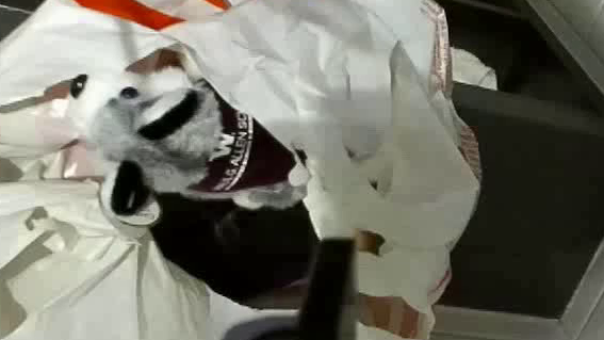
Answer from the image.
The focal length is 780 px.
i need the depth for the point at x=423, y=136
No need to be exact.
~416mm

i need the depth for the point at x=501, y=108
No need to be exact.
~630mm

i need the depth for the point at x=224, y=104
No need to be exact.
~433mm

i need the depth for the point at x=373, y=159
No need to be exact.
~380mm

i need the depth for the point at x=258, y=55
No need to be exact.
~426mm

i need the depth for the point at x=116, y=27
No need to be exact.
~445mm

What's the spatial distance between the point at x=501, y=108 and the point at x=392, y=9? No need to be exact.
~207mm

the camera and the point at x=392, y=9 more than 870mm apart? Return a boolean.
false

